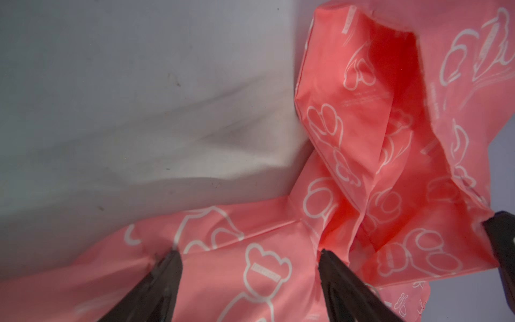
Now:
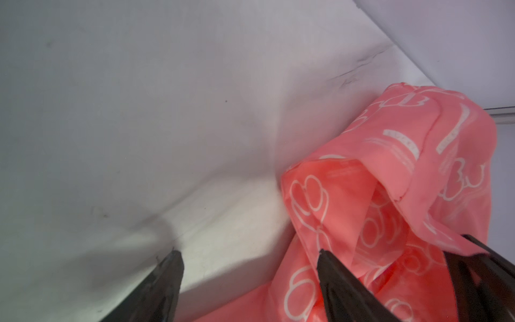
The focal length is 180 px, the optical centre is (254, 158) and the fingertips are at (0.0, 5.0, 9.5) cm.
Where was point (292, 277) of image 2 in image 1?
[310, 184]
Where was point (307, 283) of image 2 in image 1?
[324, 191]
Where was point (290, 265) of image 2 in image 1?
[308, 175]
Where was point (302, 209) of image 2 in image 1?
[319, 129]
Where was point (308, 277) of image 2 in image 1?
[325, 186]
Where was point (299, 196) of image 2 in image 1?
[315, 119]
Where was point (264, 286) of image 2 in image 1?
[284, 197]
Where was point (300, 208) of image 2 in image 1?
[317, 128]
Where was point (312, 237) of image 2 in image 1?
[330, 150]
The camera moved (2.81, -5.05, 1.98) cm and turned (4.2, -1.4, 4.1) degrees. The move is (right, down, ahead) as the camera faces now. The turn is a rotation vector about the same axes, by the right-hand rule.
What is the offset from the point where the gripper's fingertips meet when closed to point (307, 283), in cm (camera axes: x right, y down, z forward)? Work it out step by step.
In image 1: (324, 191)
Lens distortion: small
Without the rotation = (324, 191) rotated by (-4.2, 1.4, -4.1) degrees = (333, 200)
Shift in y = 200 − 283 = -83 px
Pixels from centre = 200 − 158 = 42 px
Depth = (focal length × move down − pixels from centre × move ahead) / shift = (180 × (-5.05) − 42 × 1.98) / (-83) = (-909 − 83.16) / (-83) = -992.16 / (-83) = 12.0 cm
Right of the camera ≈ 3.5 cm
Down from the camera ≈ 7.8 cm
Offset = (right, down, depth) − fingertips = (3.5, 7.8, 12.0) − (0.0, 5.0, 9.5) = (3.5, 2.8, 2.5) cm
Is that point where the fingertips would close? no
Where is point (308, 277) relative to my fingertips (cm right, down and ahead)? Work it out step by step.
In image 1: (325, 186)
Lens distortion: small
Without the rotation = (325, 186) rotated by (-4.2, 1.4, -4.1) degrees = (333, 195)
Shift in y = 195 − 277 = -82 px
Pixels from centre = 195 − 158 = 37 px
Depth = (focal length × move down − pixels from centre × move ahead) / shift = (180 × (-5.05) − 37 × 1.98) / (-82) = (-909 − 73.26) / (-82) = -982.26 / (-82) = 12.0 cm
Right of the camera ≈ 3.6 cm
Down from the camera ≈ 7.4 cm
Offset = (right, down, depth) − fingertips = (3.6, 7.4, 12.0) − (0.0, 5.0, 9.5) = (3.6, 2.4, 2.5) cm
Is that point where the fingertips would close? no
